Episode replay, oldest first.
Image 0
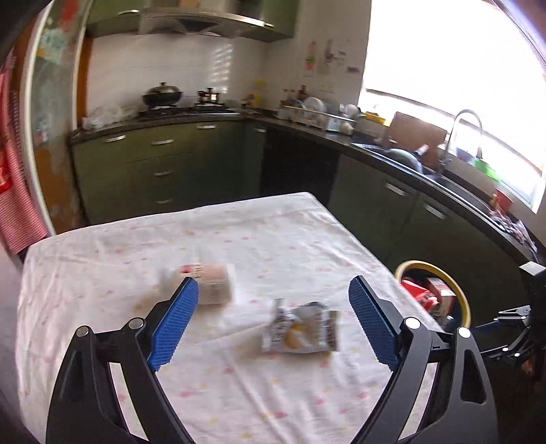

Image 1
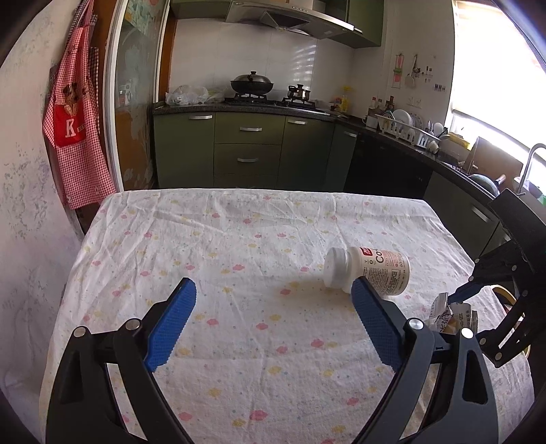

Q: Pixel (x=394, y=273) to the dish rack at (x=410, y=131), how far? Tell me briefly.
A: roughly 1293 millimeters
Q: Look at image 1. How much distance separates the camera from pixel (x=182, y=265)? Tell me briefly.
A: I'd say 198 millimeters.
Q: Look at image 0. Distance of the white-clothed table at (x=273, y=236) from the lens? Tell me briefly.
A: 366 millimeters, roughly.
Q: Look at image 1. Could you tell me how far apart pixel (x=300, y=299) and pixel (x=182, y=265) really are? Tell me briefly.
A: Somewhere around 121 millimeters.
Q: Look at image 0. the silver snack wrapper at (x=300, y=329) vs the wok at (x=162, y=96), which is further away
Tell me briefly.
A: It would be the wok.
